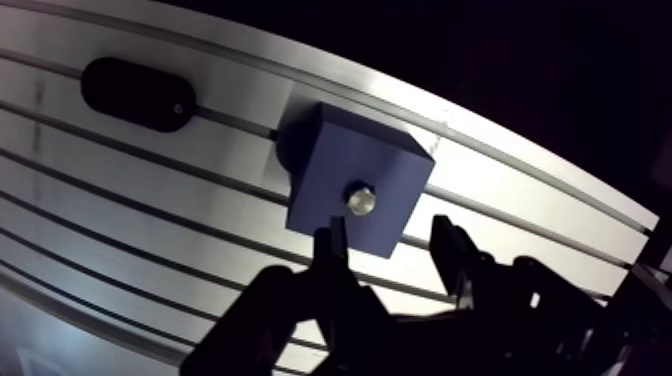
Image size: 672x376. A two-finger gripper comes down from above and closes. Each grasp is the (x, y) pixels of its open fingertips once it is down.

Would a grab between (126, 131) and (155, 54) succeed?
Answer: Yes

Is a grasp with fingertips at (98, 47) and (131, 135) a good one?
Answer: Yes

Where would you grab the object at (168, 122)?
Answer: [[125, 136], [155, 48]]

